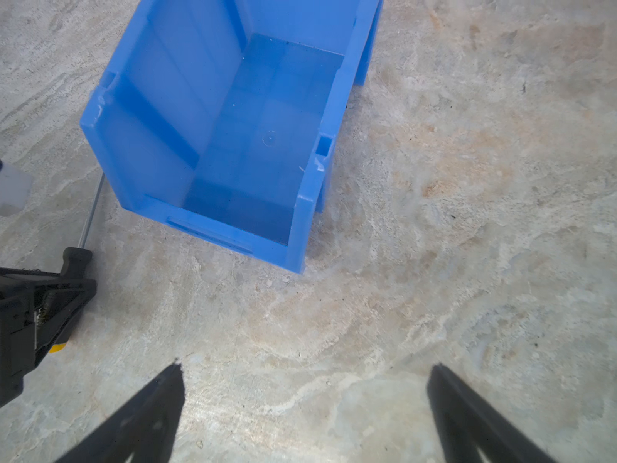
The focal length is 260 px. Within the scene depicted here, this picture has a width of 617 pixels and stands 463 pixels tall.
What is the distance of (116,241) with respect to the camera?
265mm

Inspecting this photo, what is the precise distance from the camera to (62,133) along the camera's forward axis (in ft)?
0.96

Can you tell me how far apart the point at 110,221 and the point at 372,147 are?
0.28 meters

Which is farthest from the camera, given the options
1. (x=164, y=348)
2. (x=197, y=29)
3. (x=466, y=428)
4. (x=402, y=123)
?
(x=402, y=123)

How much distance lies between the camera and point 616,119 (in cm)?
25.0

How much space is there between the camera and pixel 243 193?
261 millimetres

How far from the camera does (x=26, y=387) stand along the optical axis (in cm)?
24.4

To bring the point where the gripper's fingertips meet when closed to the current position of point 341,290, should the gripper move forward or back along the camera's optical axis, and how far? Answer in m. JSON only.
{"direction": "forward", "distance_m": 0.146}

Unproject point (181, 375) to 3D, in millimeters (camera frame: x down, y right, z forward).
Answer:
(48, -45, 94)

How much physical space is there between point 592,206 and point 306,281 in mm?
277

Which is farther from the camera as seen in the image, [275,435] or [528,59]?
[528,59]

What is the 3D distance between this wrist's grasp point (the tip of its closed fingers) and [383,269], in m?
0.16

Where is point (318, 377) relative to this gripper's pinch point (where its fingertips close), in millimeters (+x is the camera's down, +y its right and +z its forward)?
(69, 6, 134)

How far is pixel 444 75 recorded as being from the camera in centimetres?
27.3

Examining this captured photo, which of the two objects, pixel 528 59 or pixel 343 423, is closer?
pixel 343 423

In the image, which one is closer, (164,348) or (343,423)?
(343,423)

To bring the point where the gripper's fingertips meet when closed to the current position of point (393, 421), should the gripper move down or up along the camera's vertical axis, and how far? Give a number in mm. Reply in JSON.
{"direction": "down", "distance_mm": 100}

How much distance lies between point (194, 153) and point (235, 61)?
4.15 inches

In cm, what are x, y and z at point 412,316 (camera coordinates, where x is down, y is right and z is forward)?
(7.2, 9.4, 23.2)

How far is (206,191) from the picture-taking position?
0.867ft

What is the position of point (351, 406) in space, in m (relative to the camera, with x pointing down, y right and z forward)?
(0.140, 0.037, 0.223)

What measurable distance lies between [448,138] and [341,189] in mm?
120

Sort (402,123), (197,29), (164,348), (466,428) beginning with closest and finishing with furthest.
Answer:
(466,428) < (197,29) < (164,348) < (402,123)

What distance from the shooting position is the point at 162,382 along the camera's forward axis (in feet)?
0.27

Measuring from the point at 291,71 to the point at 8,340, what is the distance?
0.998 feet

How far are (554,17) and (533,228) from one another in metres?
0.23

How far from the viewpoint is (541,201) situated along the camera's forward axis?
9.50 inches
